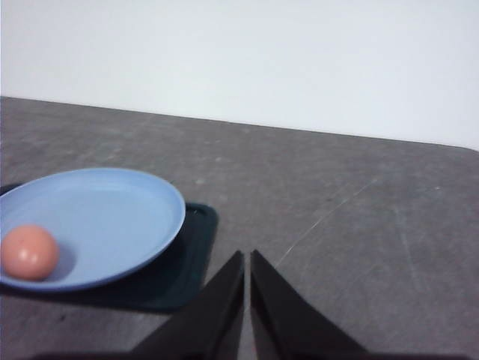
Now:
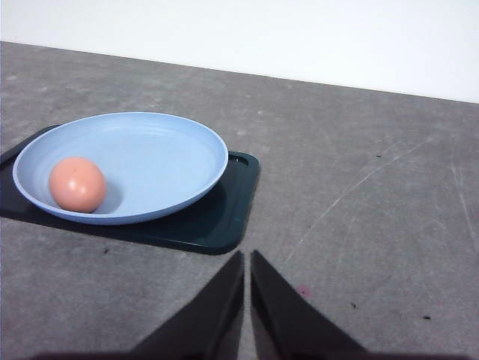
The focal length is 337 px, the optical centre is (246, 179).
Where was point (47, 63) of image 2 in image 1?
[3, 114]
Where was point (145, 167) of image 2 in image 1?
[103, 225]
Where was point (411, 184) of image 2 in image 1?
[358, 226]
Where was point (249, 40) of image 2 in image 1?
[207, 89]
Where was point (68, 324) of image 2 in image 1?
out of view
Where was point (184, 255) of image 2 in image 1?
[142, 316]
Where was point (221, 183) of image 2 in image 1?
[180, 237]
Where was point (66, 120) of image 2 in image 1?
[21, 179]
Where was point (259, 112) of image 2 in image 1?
[217, 159]
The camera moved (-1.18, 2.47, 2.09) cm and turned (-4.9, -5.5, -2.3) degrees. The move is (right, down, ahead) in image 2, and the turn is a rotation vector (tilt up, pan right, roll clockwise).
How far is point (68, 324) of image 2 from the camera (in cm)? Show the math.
Same point in image 1: out of view, so can't triangulate
Depth by eye ~ 22.0 cm
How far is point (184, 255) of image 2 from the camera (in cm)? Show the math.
Same point in image 1: (142, 316)
Lens distortion: small
Corrected for the turn = (142, 316) rotated by (4.9, 5.5, 2.3) degrees = (174, 277)
Parallax in y = 277 - 255 = 22 px
Pixels from centre = 277 - 179 = 98 px
Depth = (focal length * move down - pixels from centre * move ahead) / parallax = (337 * 2.47 - 98 * 2.09) / 22 = (832.39 - 204.82) / 22 = 627.57 / 22 = 28.5 cm
